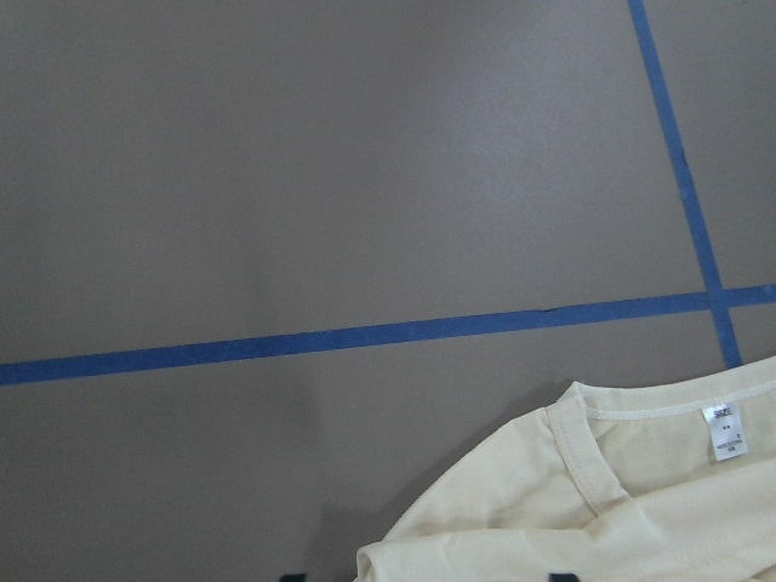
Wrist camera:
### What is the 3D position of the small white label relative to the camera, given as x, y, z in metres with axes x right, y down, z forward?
(0.170, 0.074, 0.281)

